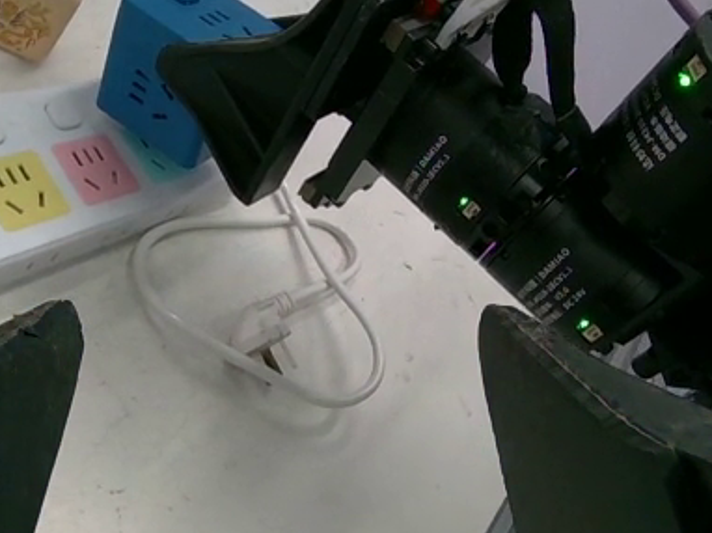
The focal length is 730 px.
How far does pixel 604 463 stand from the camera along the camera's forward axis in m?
0.09

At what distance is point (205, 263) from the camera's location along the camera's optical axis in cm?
39.6

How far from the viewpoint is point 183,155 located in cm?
34.3

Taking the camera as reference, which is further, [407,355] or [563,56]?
[407,355]

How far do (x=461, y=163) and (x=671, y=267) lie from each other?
0.07 m

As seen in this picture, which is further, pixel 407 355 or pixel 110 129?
pixel 407 355

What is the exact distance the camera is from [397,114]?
25.8 cm

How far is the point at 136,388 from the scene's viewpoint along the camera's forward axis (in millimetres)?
333

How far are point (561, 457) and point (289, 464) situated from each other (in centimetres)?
28.6

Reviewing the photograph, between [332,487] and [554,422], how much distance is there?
0.29 m

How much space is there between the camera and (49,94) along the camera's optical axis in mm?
336

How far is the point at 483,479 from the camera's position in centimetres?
47.0

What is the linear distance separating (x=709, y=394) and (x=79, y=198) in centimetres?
26.7

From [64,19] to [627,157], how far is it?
27.8cm

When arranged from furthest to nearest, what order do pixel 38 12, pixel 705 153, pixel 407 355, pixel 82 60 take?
pixel 407 355 → pixel 82 60 → pixel 38 12 → pixel 705 153

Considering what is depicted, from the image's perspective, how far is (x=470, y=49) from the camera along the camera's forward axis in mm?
267

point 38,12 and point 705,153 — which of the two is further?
point 38,12

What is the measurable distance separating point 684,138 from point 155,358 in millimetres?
247

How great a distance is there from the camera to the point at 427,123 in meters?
0.26

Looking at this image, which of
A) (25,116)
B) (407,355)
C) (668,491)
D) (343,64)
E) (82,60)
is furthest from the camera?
(407,355)

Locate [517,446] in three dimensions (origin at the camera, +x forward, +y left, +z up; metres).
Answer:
(0.126, -0.027, -0.030)

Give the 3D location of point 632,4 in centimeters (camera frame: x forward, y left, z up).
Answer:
(68.4, -25.5, 24.3)

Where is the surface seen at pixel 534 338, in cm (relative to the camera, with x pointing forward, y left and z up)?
(12.2, -2.9, -1.2)
